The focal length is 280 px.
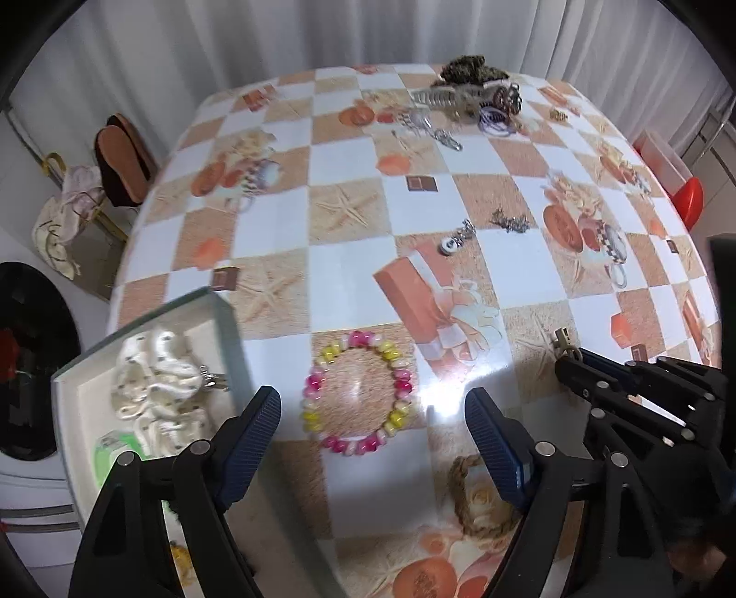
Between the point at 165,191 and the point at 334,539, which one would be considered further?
the point at 165,191

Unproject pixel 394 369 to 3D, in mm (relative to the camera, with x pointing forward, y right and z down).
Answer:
(168, 14, 33)

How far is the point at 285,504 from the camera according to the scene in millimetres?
125

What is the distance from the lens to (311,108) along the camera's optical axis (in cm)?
28.1

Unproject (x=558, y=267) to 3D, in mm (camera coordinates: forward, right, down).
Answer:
(191, 151, -38)

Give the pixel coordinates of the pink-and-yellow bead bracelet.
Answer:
[356,391]

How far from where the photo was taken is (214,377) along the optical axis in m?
0.161

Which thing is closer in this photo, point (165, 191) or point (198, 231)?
point (198, 231)

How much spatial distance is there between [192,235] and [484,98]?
370 millimetres

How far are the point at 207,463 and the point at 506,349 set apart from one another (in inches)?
6.86

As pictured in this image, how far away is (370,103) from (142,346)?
34.6 cm

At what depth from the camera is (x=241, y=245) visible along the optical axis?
204mm

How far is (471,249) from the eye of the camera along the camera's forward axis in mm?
198

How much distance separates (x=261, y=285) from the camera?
0.628ft

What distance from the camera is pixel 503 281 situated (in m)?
0.188

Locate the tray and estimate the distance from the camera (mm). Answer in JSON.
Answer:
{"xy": [221, 317], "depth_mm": 152}

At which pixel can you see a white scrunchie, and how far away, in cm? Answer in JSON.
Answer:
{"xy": [156, 376], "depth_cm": 11.7}

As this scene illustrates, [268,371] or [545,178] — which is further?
[545,178]

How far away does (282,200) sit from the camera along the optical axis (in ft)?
0.723

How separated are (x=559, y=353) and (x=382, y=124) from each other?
0.278m
